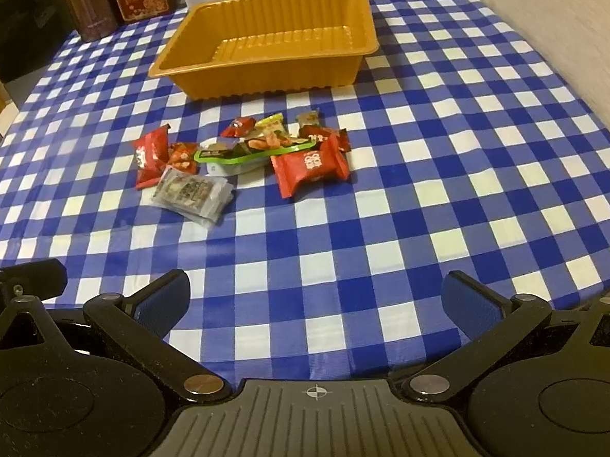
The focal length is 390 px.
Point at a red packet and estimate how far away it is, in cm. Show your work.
Pixel: (312, 165)
Edge pixels: (276, 176), (343, 155)
Apparent size = √((343 - 276)² + (176 - 155)²) = 70 px
Real size ≈ 6.4 cm
Depth = focal length · real size / apparent size = 390 · 6.4 / 70 = 35.7 cm
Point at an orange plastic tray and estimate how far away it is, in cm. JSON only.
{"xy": [298, 37], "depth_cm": 55.3}
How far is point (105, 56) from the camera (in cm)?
62.3
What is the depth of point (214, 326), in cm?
27.8
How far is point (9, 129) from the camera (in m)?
0.511
